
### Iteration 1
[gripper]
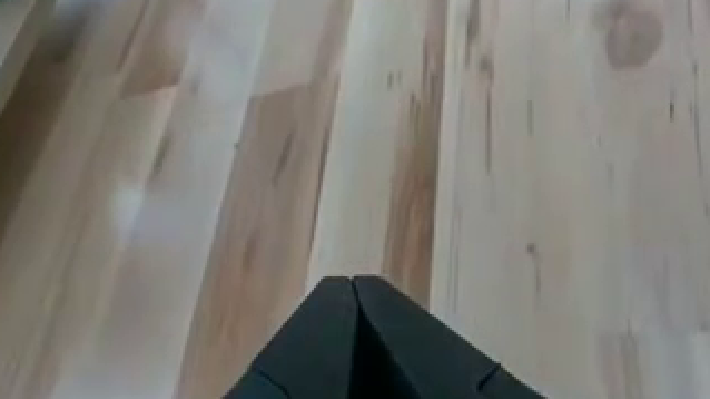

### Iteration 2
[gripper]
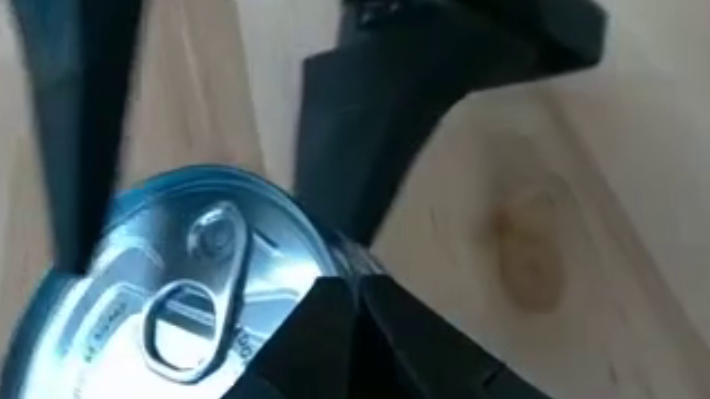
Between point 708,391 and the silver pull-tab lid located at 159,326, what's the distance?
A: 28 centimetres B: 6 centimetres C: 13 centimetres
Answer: C
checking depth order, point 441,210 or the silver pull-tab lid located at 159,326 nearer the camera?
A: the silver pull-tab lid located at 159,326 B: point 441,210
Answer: A
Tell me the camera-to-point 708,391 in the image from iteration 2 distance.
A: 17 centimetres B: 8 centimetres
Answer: A
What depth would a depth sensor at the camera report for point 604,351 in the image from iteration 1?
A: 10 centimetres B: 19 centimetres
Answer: B
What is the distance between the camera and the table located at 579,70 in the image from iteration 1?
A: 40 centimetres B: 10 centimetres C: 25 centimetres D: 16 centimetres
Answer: C
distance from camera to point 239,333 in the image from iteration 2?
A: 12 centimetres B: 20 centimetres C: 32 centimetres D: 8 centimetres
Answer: A
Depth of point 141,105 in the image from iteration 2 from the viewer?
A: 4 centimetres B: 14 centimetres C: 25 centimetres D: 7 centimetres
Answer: C
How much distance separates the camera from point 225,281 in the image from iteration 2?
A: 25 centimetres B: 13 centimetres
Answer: B
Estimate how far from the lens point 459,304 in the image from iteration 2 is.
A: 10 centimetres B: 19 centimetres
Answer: B
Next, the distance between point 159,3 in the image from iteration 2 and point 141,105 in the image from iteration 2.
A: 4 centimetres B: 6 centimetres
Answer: B
